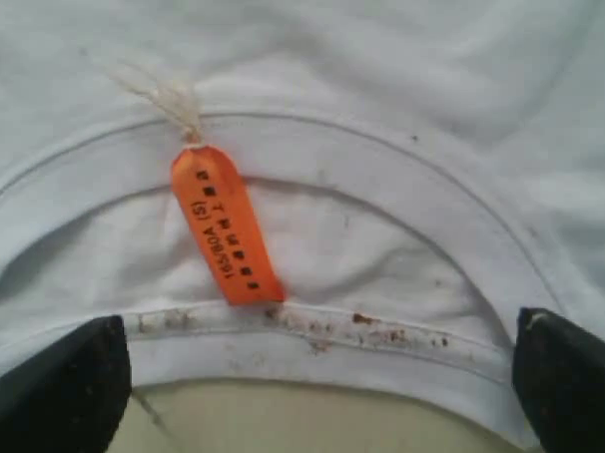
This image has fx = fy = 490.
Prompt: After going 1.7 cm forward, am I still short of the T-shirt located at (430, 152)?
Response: yes

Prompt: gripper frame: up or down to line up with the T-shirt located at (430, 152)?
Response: up

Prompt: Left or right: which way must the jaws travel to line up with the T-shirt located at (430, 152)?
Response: right

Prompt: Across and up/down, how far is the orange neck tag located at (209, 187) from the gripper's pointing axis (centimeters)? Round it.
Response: left: 3 cm / up: 3 cm

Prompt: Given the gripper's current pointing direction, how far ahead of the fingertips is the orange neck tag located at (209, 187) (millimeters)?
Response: approx. 28 mm

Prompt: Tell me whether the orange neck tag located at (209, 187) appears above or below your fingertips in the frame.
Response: above

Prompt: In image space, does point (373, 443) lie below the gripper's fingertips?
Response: yes

